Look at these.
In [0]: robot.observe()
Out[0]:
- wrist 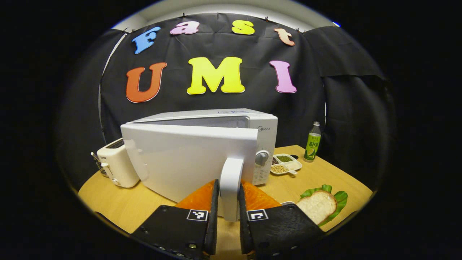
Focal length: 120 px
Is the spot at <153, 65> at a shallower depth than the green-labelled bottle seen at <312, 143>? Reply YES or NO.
NO
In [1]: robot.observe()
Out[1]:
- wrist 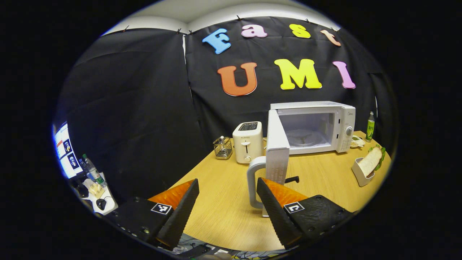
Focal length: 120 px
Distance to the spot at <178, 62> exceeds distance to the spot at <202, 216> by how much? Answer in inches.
17.9
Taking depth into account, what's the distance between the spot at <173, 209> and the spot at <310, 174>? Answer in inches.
16.2
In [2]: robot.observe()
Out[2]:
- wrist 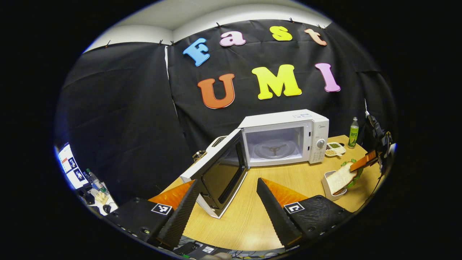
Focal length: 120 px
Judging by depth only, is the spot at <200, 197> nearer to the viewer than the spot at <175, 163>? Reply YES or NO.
YES
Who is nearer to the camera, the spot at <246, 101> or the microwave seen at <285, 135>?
microwave seen at <285, 135>
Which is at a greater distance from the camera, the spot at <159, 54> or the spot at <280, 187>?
spot at <159, 54>
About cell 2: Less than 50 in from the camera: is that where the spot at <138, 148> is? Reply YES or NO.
YES
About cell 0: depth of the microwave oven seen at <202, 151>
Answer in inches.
5.4
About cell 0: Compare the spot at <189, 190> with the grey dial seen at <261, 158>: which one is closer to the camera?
spot at <189, 190>
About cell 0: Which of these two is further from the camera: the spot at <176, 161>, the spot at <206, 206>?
spot at <176, 161>
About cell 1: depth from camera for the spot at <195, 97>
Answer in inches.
32.4
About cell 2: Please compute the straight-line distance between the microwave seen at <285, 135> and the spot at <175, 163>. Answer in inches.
34.0
